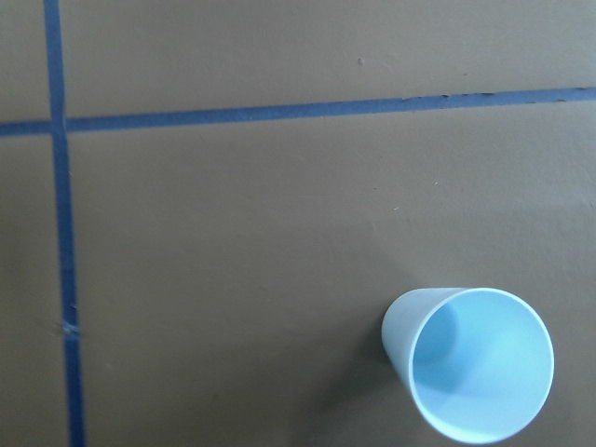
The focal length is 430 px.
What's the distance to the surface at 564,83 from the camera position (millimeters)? The distance from the camera to the surface at 564,83 comes out to 318 mm.
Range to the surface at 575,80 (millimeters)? In camera coordinates, the surface at 575,80 has a depth of 318 mm.
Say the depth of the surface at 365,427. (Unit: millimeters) Relative to the camera, the surface at 365,427 sits at a depth of 293 mm.
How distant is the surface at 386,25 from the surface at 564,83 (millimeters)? The surface at 386,25 lies at a distance from the surface at 564,83 of about 139 mm.
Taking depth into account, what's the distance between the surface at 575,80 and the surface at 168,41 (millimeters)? The surface at 575,80 and the surface at 168,41 sit about 295 mm from each other.
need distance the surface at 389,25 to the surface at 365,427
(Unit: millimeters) The surface at 365,427 lies at a distance from the surface at 389,25 of about 280 mm.
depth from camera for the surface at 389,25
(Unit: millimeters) The surface at 389,25 sits 308 mm from the camera.
